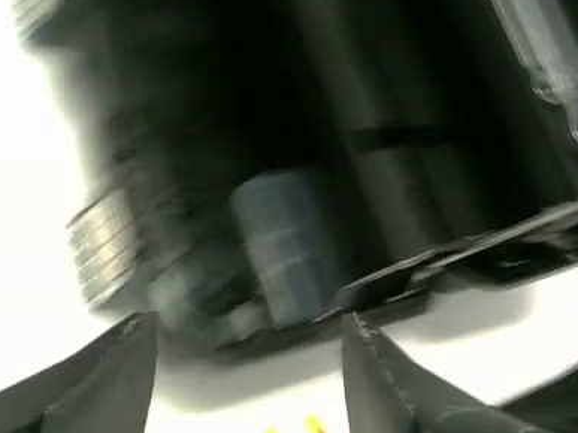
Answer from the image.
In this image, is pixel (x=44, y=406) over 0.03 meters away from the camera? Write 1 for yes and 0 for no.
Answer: 1
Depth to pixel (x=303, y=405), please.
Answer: ~0.443 meters
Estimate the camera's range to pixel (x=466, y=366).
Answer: ~0.528 meters
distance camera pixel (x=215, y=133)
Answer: ~0.476 meters
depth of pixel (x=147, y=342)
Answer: ~0.137 meters
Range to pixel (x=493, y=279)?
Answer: ~0.433 meters
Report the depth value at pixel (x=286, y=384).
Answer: ~0.443 meters
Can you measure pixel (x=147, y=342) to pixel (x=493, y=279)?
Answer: ~0.349 meters
